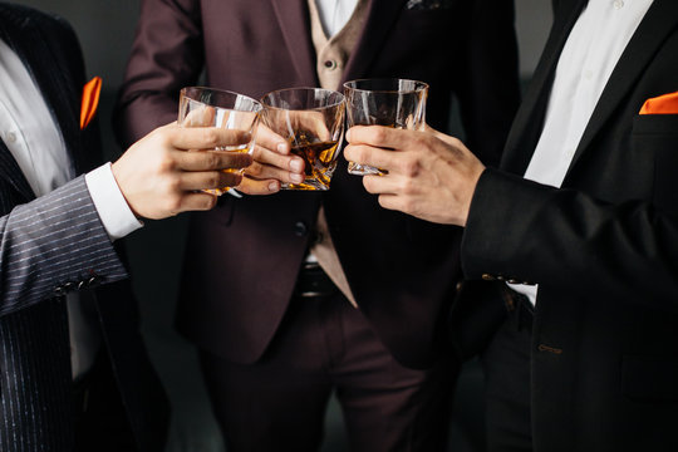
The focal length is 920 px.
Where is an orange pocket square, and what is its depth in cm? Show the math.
Location: (89, 101)
Endpoints: (83, 128), (96, 77)
Span in the image = √((96 - 83)² + (128 - 77)²) = 53 px
True span ≈ 6.2 cm
Distance from the camera = focal length × true span / span in the image = 920 × 6.2 / 53 = 107.6 cm
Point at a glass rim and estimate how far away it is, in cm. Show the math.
Location: (304, 89)
Endpoints: (259, 101), (345, 98)
Span in the image = √((345 - 259)² + (101 - 98)²) = 86 px
True span ≈ 8.9 cm
Distance from the camera = focal length × true span / span in the image = 920 × 8.9 / 86 = 95.2 cm
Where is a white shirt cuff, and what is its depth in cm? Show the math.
Location: (111, 202)
Endpoints: (94, 170), (126, 234)
Span in the image = √((126 - 94)² + (234 - 170)²) = 72 px
True span ≈ 7.0 cm
Distance from the camera = focal length × true span / span in the image = 920 × 7.0 / 72 = 89.4 cm
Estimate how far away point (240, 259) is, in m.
1.174
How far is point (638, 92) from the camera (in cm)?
92.2
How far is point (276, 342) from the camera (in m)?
1.211
